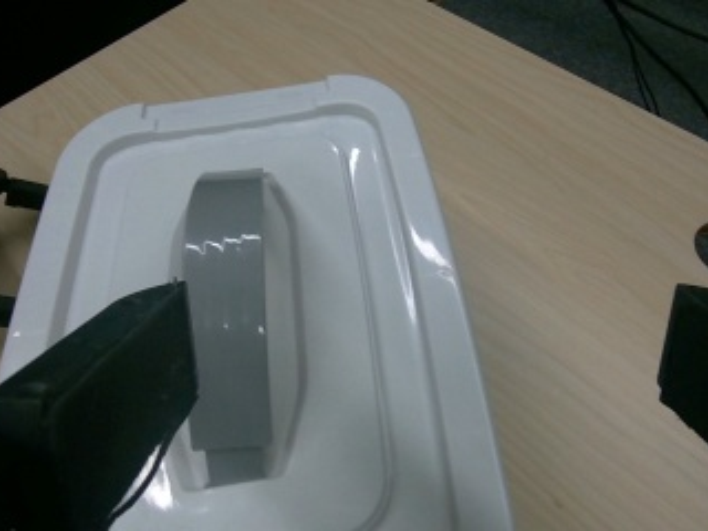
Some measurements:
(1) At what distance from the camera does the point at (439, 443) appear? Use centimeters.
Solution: 16.7 cm
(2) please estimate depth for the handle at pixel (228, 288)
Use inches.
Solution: 6.2 in
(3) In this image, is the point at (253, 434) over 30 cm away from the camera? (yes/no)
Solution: no
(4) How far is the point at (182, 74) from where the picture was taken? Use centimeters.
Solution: 46.0 cm
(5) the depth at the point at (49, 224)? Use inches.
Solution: 9.0 in
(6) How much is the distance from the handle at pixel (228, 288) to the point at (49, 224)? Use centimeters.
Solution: 12.5 cm
